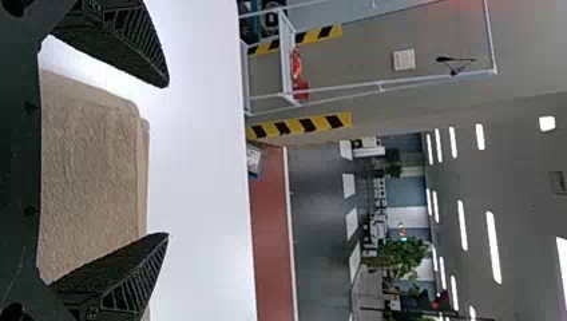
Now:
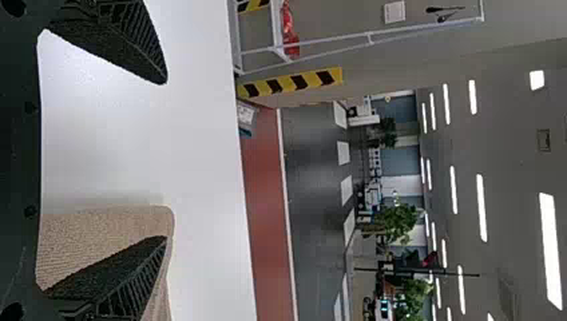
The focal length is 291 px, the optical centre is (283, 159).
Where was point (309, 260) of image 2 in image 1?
[314, 301]
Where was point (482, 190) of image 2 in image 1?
[493, 228]
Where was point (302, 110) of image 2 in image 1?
[308, 145]
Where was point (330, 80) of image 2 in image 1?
[339, 124]
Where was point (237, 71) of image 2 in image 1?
[245, 112]
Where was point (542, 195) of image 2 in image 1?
[559, 240]
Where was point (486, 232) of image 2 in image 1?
[499, 273]
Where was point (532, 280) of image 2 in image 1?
out of view
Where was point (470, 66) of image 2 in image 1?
[477, 114]
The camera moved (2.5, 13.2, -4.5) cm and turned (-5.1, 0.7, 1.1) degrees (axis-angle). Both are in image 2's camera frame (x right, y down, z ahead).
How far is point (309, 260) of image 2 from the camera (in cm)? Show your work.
In image 1: (314, 301)
Lens distortion: small
With the camera's turn undone = (314, 301) rotated by (5.1, -0.7, -1.1) degrees = (312, 269)
Shift in y = 269 - 260 = 9 px, too small to triangulate
Depth by eye ≈ 399.3 cm
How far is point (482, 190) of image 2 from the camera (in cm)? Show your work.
In image 1: (493, 228)
Lens distortion: small
With the camera's turn undone = (493, 228) rotated by (5.1, -0.7, -1.1) degrees = (485, 197)
Shift in y = 197 - 190 = 7 px, too small to triangulate
Depth by eye ≈ 540.2 cm
